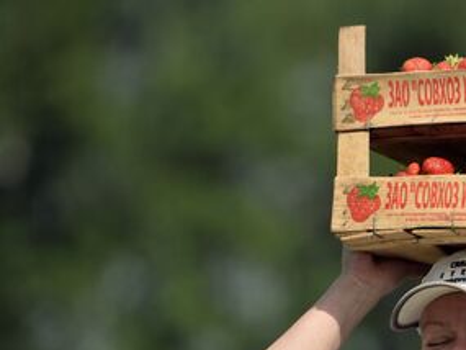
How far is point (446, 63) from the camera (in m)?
11.086
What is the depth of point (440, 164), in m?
10.961
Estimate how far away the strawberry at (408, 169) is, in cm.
1098.4
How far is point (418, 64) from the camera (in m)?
11.156
